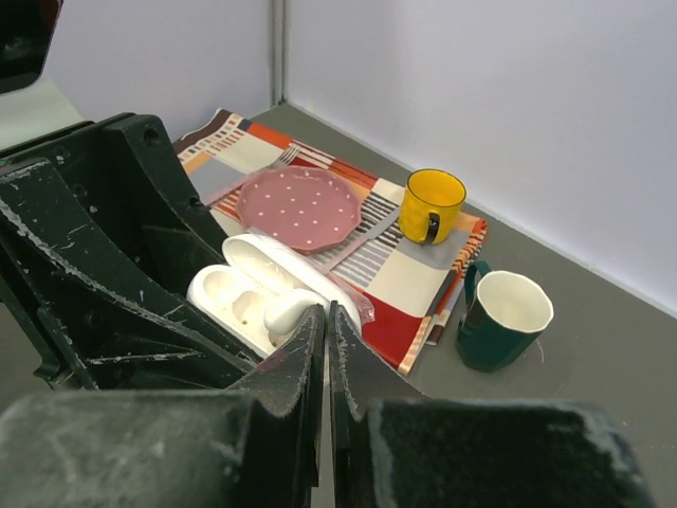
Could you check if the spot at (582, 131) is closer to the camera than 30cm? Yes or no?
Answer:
No.
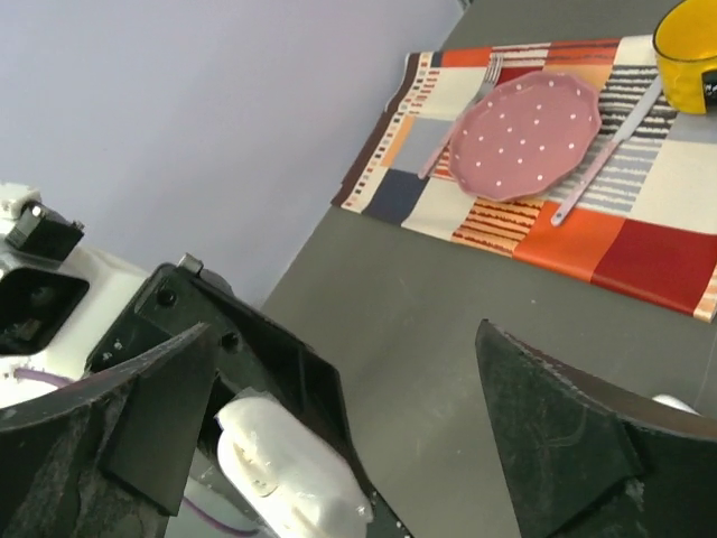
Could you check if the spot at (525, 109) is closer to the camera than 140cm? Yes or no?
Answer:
Yes.
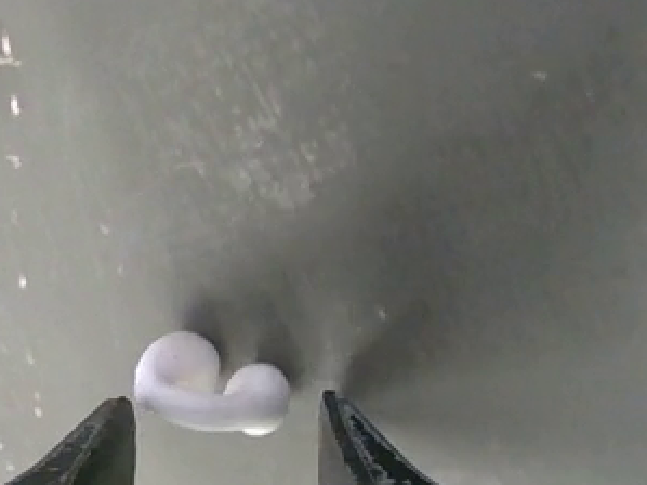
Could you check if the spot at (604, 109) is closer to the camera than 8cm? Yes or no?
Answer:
No.
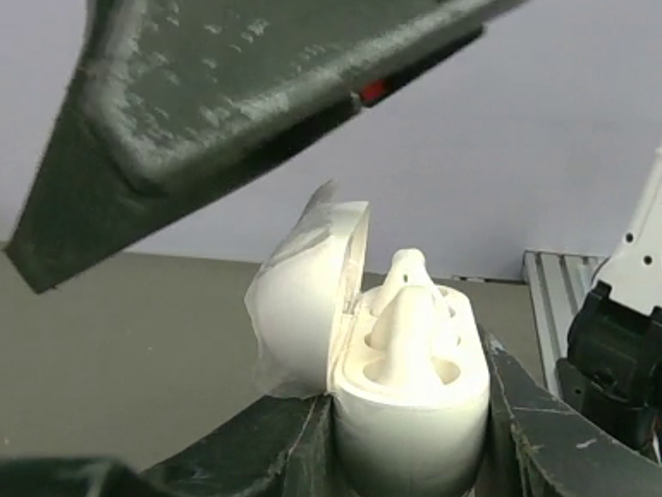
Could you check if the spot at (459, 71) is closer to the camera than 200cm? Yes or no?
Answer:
Yes.
